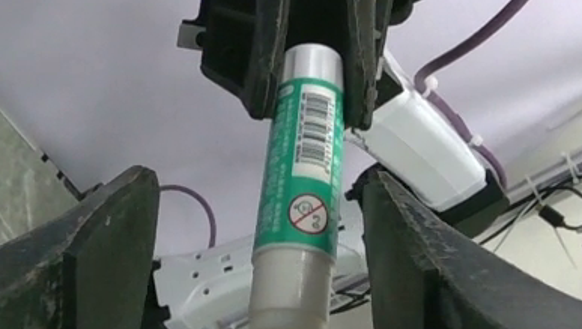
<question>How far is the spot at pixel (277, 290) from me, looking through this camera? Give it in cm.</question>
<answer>Depth: 14.0 centimeters.</answer>
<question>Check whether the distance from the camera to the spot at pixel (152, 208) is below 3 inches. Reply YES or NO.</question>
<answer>NO</answer>
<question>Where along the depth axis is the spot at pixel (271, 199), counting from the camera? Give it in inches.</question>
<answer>It's 5.9 inches away.</answer>
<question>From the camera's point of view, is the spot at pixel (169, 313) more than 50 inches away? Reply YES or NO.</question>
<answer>NO</answer>
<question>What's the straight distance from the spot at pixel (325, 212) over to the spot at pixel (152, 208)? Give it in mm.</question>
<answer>Close to 38 millimeters.</answer>
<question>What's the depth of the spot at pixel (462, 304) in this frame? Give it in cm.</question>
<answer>7.6 centimeters, roughly.</answer>
